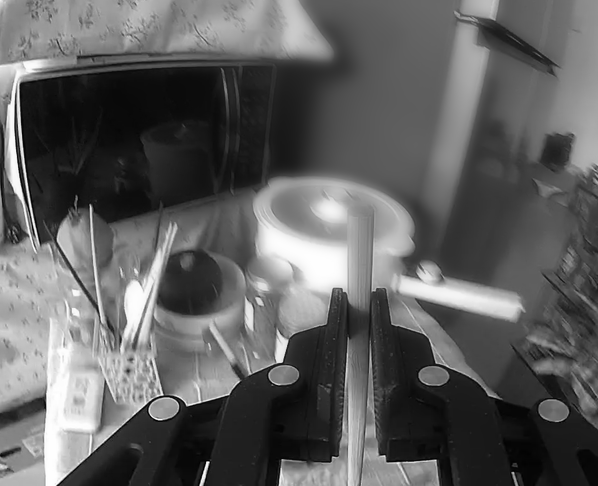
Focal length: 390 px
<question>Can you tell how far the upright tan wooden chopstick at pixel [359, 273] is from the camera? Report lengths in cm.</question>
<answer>Maybe 11.5 cm.</answer>
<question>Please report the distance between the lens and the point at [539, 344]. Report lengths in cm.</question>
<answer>That's 63.9 cm.</answer>
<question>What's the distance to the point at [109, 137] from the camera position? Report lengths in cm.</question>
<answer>Around 50.0 cm.</answer>
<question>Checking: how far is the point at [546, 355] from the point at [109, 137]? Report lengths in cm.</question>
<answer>85.5 cm</answer>
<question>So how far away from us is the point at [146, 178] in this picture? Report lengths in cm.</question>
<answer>It's about 58.2 cm away.</answer>
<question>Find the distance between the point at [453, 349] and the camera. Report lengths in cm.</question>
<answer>Somewhere near 56.7 cm.</answer>
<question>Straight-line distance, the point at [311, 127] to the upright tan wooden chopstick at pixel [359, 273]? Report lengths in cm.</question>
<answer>The distance is about 78.5 cm.</answer>
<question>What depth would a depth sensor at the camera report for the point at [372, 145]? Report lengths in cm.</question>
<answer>Its depth is about 74.7 cm.</answer>
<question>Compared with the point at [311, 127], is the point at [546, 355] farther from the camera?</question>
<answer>no</answer>
